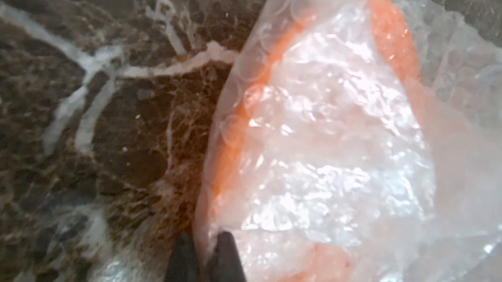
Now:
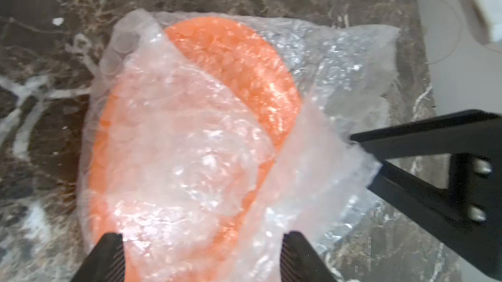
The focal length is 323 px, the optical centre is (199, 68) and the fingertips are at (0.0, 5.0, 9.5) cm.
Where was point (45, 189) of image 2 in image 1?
[110, 195]
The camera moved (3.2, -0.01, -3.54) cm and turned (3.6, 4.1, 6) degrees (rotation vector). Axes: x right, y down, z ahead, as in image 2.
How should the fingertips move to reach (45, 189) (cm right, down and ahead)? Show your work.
Match in image 1: (110, 195)
Lens distortion: small
Without the rotation = (110, 195) rotated by (-3.6, -4.1, -6) degrees = (97, 233)
Parallax in x = 97 - 45 = 52 px
Pixels from centre = 97 - 199 = -102 px
Depth = (focal length * move right - pixels from centre * move ahead) / parallax = (323 * 3.2 - (-102) * (-3.54)) / 52 = (1033.6 - 361.08) / 52 = 672.52 / 52 = 12.9 cm
Right of the camera ~ -6.2 cm
Down from the camera ~ 4.6 cm
Offset = (right, down, depth) - fingertips = (-6.2, 4.6, 12.9) - (0.0, 5.0, 9.5) = (-6.2, -0.4, 3.4) cm
Is that point where the fingertips would close? no
